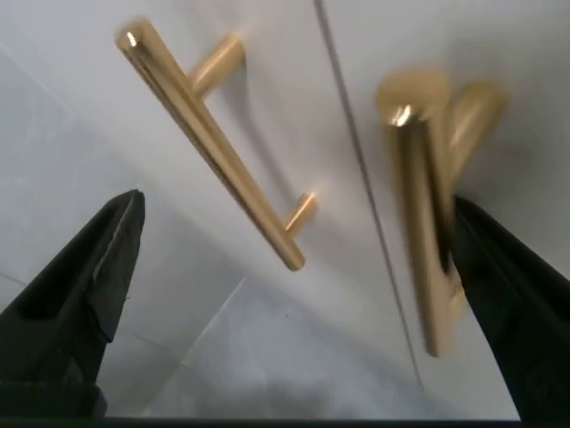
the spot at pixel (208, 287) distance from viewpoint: 787 millimeters
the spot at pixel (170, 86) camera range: 131 millimeters
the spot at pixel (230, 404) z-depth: 722 millimeters
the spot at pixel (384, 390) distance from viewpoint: 654 millimeters
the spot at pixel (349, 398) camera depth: 664 millimeters
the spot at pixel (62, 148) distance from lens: 472 millimeters
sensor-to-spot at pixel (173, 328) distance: 756 millimeters
